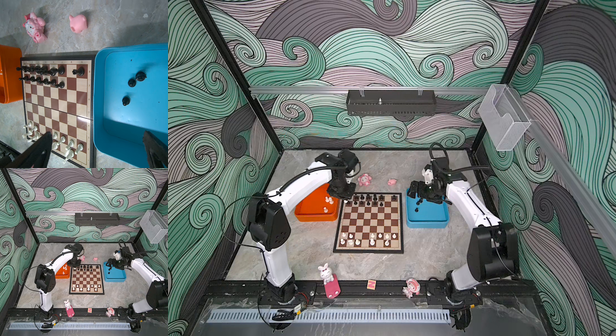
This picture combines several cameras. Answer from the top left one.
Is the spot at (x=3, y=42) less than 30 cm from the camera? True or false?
False.
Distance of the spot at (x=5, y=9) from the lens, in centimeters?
~39.9 cm.
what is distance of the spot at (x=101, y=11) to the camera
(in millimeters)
~205 mm.
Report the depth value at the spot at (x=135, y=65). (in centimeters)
~17.6 cm.
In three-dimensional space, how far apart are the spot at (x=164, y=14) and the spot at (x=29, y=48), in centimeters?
~37.9 cm.
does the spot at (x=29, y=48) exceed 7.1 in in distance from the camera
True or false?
True.
